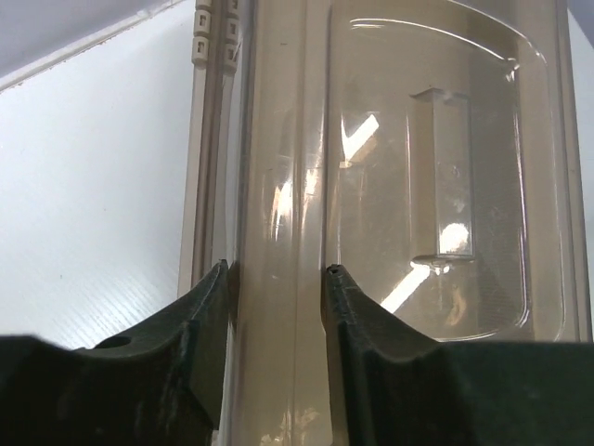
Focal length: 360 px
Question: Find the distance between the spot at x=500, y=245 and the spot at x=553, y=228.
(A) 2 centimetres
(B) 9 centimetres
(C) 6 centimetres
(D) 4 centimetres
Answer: D

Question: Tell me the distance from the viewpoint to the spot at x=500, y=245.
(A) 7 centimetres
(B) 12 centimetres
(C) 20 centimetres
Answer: C

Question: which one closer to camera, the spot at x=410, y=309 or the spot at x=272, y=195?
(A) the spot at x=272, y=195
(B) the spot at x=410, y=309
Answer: A

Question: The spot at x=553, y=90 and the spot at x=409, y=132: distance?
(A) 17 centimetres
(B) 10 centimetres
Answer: B

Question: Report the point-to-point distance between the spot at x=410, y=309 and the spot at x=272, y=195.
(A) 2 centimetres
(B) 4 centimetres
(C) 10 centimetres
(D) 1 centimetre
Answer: C

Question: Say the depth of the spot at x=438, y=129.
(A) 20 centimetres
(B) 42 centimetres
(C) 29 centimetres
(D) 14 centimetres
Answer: A

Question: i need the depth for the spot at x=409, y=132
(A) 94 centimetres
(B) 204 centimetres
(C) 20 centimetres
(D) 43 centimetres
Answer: C

